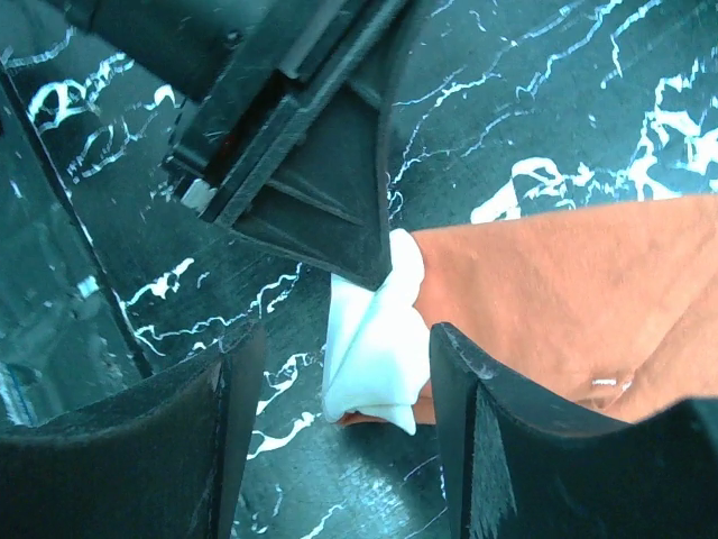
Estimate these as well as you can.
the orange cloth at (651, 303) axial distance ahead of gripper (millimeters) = 37
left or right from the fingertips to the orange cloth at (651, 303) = right
